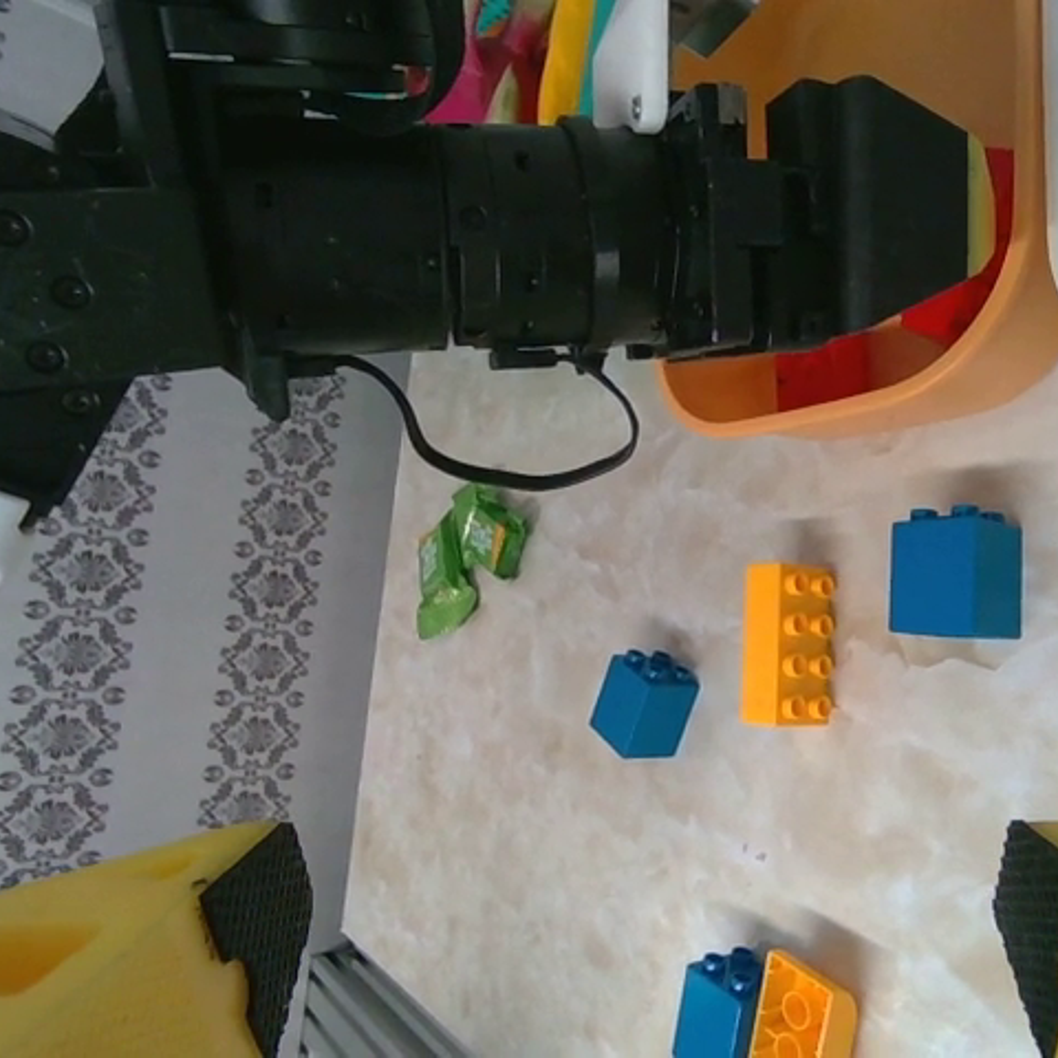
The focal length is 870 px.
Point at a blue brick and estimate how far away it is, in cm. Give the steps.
Pixel: (955, 563)
Edges: (891, 569), (1021, 573)
Apparent span = sqrt((1021 - 891)^2 + (573 - 569)^2) = 130 px
Real span ≈ 4.3 cm
Depth = focal length * real span / apparent span = 870 * 4.3 / 130 = 28.8 cm
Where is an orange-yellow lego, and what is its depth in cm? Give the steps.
Pixel: (790, 622)
Edges: (786, 724), (790, 566)
Apparent span = sqrt((790 - 786)^2 + (724 - 566)^2) = 158 px
Real span ≈ 6.1 cm
Depth = focal length * real span / apparent span = 870 * 6.1 / 158 = 33.6 cm
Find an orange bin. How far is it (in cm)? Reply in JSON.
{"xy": [966, 56], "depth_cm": 33.4}
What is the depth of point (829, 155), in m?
0.207
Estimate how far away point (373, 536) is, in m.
0.768
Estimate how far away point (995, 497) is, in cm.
30.8
